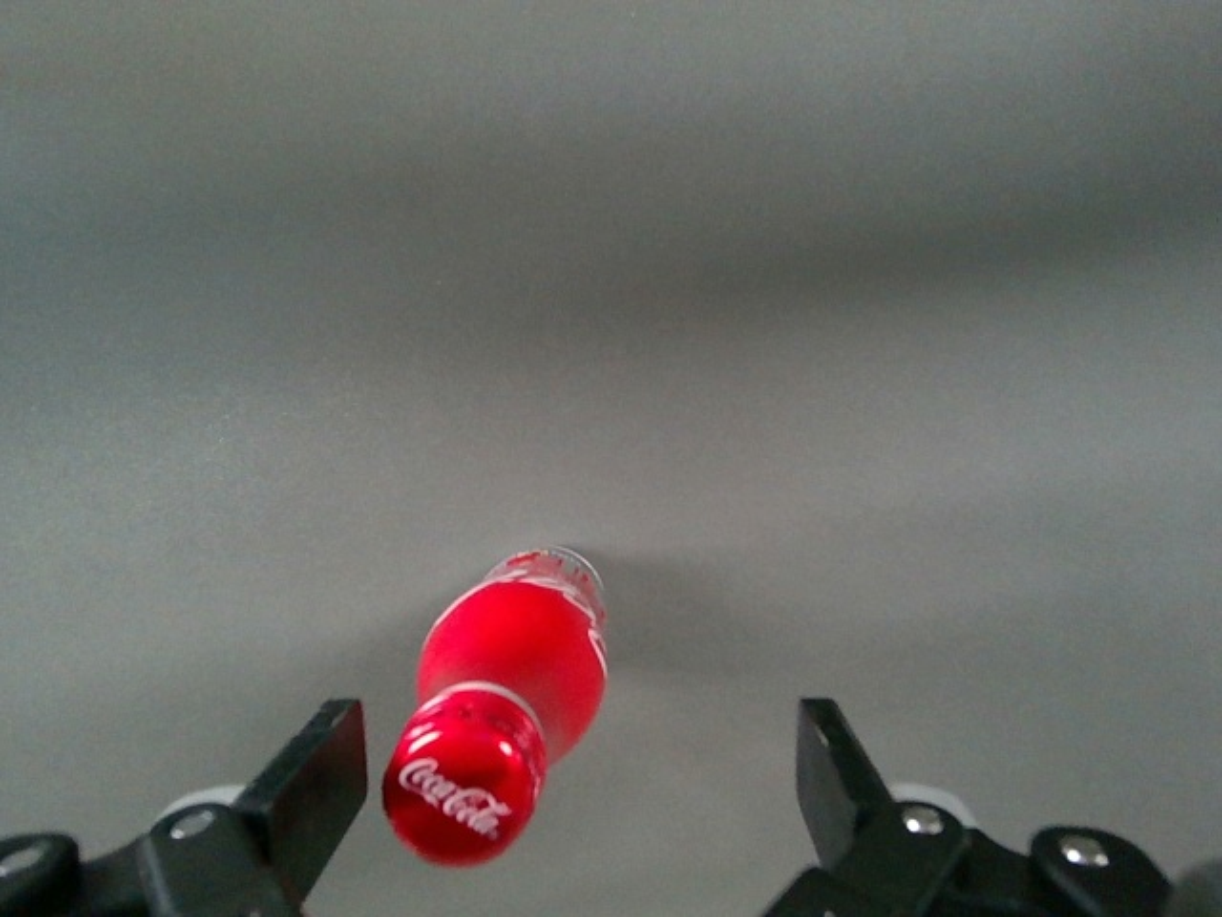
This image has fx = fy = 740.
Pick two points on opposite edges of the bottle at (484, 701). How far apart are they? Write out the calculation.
True size ≈ 4.0 cm
Opposite edges: (416, 679), (583, 734)
Size in pixels = sqrt((583 - 416)^2 + (734 - 679)^2) = 176 px
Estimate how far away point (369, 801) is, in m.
0.295
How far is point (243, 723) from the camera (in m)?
0.294
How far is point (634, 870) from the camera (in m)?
0.298
